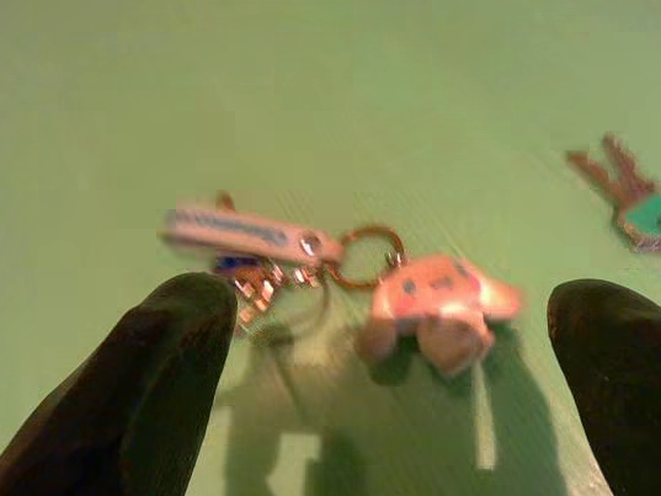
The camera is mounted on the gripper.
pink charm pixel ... (435, 303)
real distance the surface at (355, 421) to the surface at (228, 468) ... 3.8 cm
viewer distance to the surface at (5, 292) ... 18.7 cm
